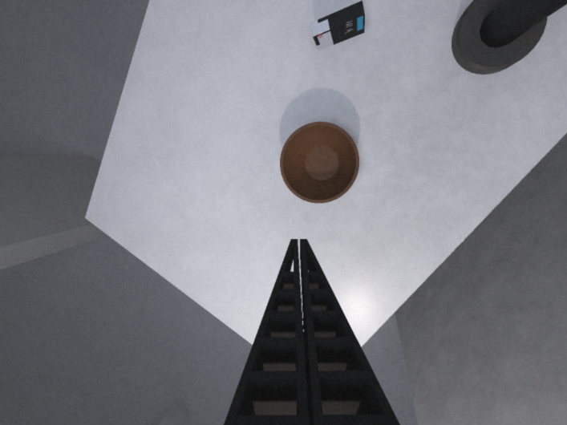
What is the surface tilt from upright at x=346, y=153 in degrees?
40
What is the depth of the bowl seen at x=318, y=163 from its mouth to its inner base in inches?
1.3
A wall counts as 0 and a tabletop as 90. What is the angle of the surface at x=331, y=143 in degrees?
44
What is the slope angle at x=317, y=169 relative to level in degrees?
0
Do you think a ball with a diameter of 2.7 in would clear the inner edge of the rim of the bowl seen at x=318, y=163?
yes
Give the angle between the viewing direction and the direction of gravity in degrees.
21
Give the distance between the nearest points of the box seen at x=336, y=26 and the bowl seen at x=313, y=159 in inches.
4.0
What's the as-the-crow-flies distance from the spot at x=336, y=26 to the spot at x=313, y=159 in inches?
6.8
